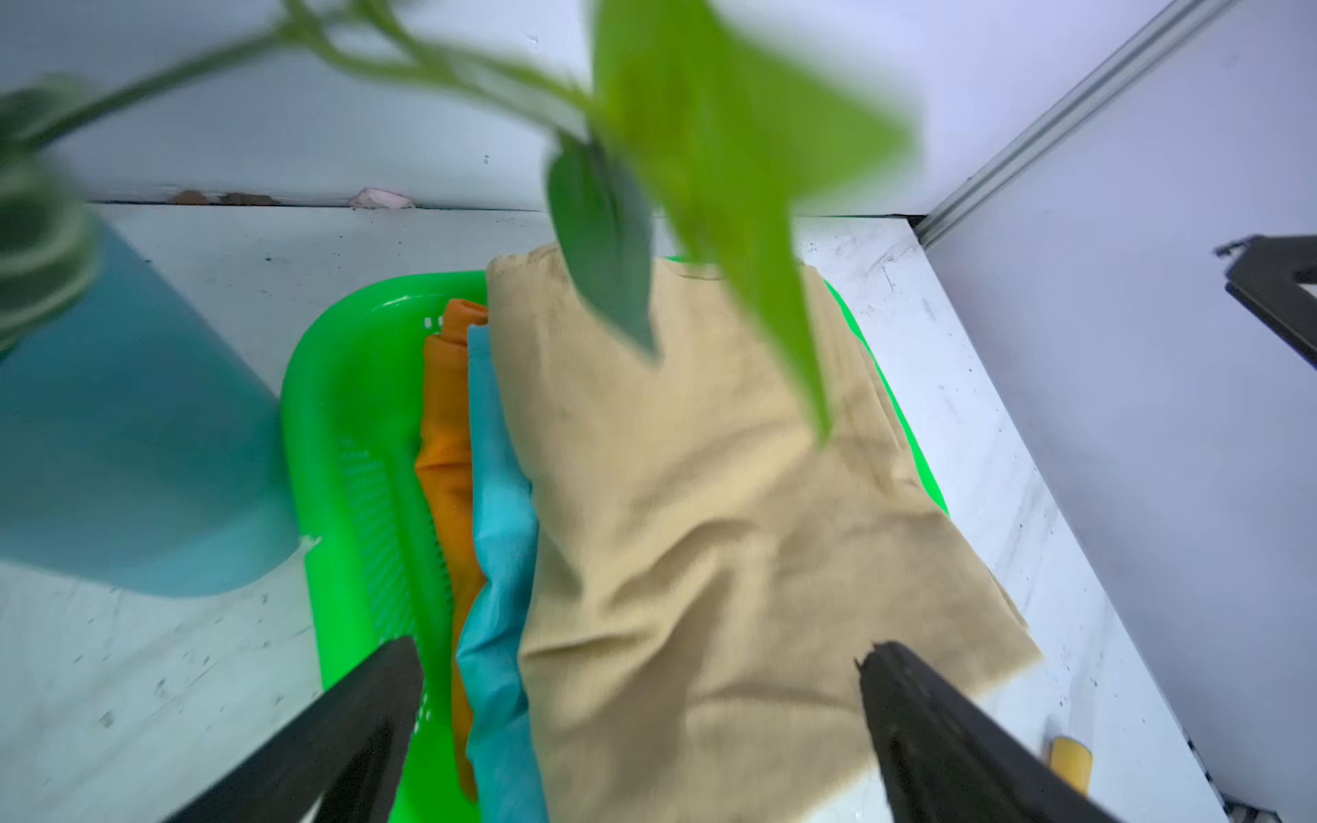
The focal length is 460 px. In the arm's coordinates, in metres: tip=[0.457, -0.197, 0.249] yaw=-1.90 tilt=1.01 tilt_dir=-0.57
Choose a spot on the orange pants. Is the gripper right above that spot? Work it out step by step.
Orange pants: pixel (446, 463)
Where the gripper would land: (559, 668)
Gap right in the picture ≈ -0.063 m
Gap up in the picture ≈ 0.104 m
Picture right, in the arm's axes = (cos(yaw), sin(yaw)) = (cos(-1.90), sin(-1.90)) = (-0.323, -0.946)
Picture up, in the arm's axes = (-sin(yaw), cos(yaw)) = (0.946, -0.323)
Move = gap right × picture right + gap up × picture up = -0.063 × (-0.323, -0.946) + 0.104 × (0.946, -0.323) = (0.119, 0.026) m
Target = tip + move = (0.457, -0.197) + (0.119, 0.026) = (0.576, -0.171) m
Length of the move = √(0.119² + 0.026²) = 0.122 m
Lined up (within 0.02 m)? 0.122 ≥ 0.02, so no
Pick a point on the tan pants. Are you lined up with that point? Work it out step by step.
Tan pants: pixel (699, 533)
Where the gripper would land: (559, 668)
Gap right in the picture ≈ 0.061 m
Gap up in the picture ≈ 0.053 m
Picture right, in the arm's axes = (cos(yaw), sin(yaw)) = (cos(-1.90), sin(-1.90)) = (-0.323, -0.946)
Picture up, in the arm's axes = (-sin(yaw), cos(yaw)) = (0.946, -0.323)
Move = gap right × picture right + gap up × picture up = 0.061 × (-0.323, -0.946) + 0.053 × (0.946, -0.323) = (0.030, -0.075) m
Target = tip + move = (0.457, -0.197) + (0.030, -0.075) = (0.487, -0.272) m
Length of the move = √(0.030² + (-0.075)²) = 0.081 m
Lined up (within 0.02 m)? 0.081 ≥ 0.02, so no
